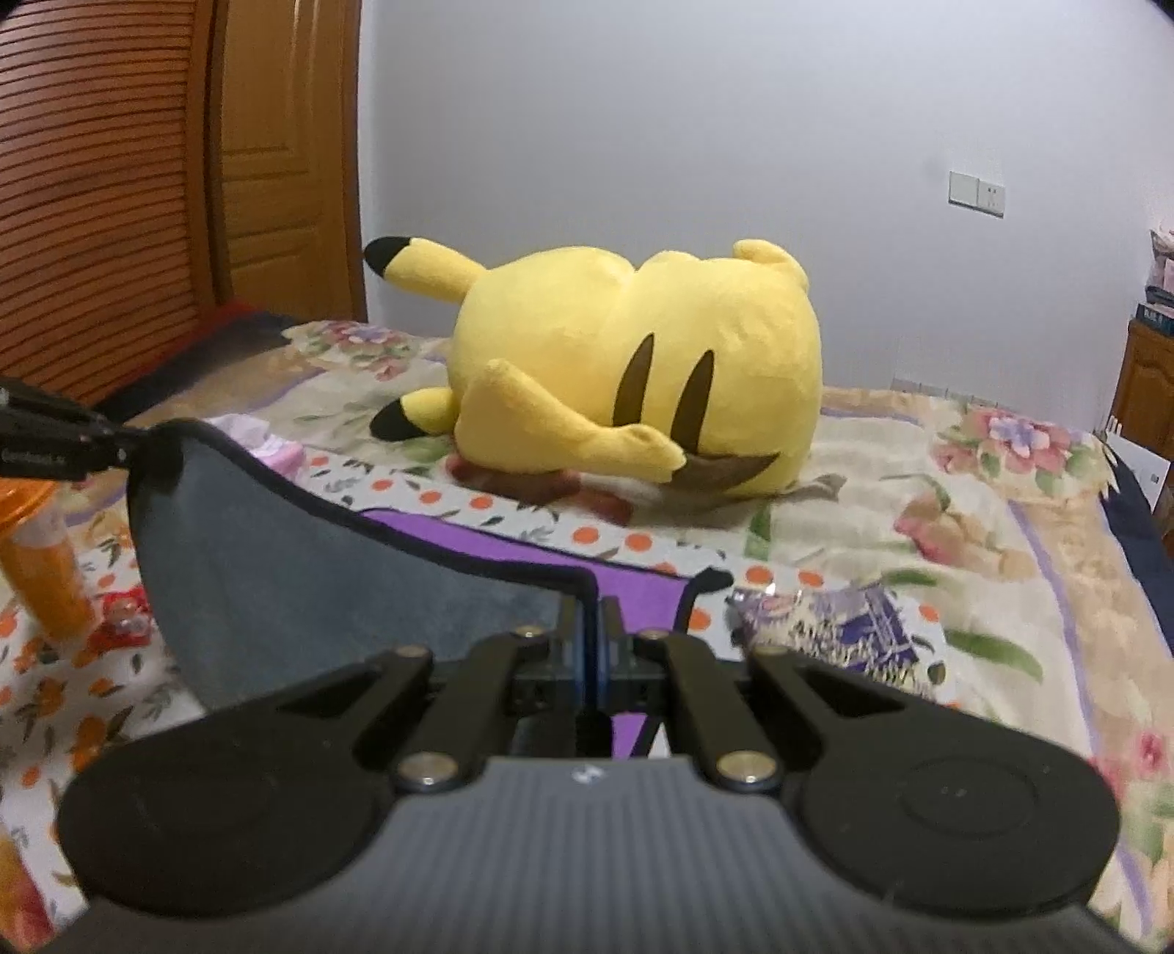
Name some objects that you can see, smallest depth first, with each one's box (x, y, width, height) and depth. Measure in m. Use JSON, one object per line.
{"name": "purple snack bag", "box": [728, 583, 202, 114], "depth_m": 0.289}
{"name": "pink tissue pack", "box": [207, 414, 98, 66], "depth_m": 0.421}
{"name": "yellow pikachu plush toy", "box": [365, 237, 457, 260], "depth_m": 0.456}
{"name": "white wall switch", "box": [977, 181, 28, 36], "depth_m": 1.006}
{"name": "white wall switch", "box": [949, 172, 30, 36], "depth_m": 1.034}
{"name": "wooden door", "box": [211, 0, 154, 320], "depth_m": 1.321}

